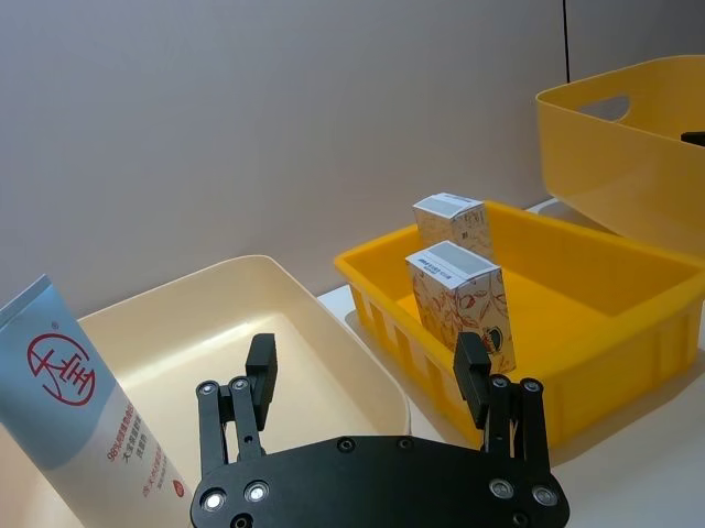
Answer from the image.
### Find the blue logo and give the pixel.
There isn't a blue logo in this view.

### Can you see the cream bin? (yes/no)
Yes

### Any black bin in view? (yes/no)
No

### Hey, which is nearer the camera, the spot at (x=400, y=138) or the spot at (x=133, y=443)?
The spot at (x=133, y=443)

